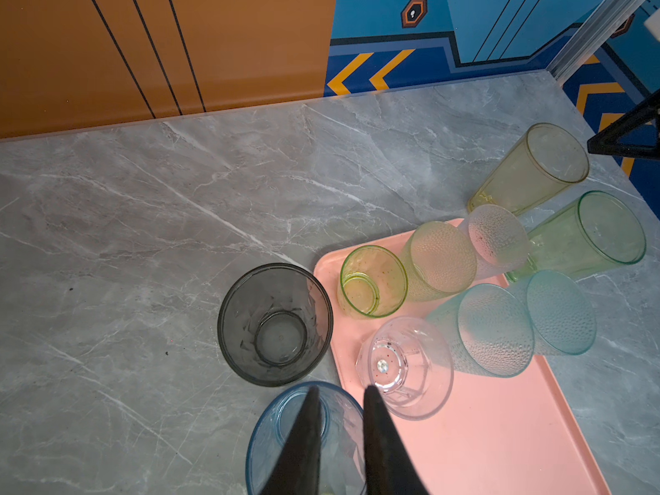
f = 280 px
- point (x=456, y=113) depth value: 20 in.
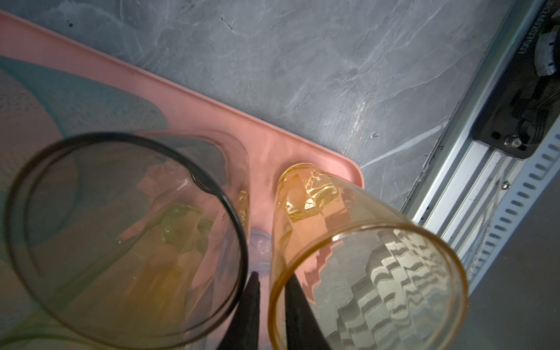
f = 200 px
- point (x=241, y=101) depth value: 8 in.
